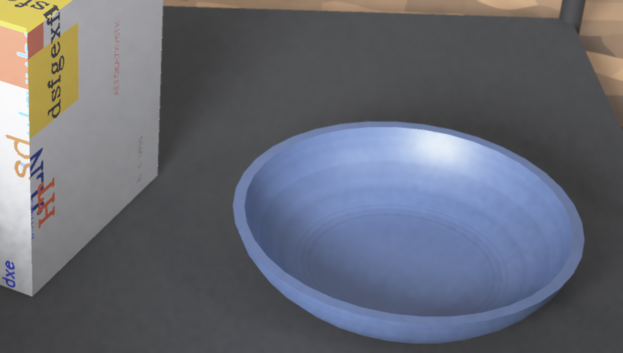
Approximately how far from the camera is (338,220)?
0.446 meters

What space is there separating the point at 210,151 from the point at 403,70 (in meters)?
0.083

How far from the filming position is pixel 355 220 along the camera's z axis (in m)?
0.448

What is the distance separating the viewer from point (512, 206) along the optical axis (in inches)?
17.53

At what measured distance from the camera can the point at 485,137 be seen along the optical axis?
1.634 feet

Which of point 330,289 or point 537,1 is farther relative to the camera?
point 537,1

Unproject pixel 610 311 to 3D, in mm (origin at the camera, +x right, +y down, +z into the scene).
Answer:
(80, 36, 429)

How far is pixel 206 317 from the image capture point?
41.3 centimetres

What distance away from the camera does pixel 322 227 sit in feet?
1.452

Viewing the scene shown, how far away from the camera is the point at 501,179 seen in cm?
44.9

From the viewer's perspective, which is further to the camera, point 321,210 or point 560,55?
point 560,55

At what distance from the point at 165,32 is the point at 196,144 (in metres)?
0.070

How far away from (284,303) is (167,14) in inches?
6.35

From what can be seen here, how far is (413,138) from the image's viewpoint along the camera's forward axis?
45.7cm

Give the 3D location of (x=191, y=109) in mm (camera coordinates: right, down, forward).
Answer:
(-37, -21, 498)

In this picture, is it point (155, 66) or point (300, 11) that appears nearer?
point (155, 66)

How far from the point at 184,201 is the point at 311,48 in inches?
4.01
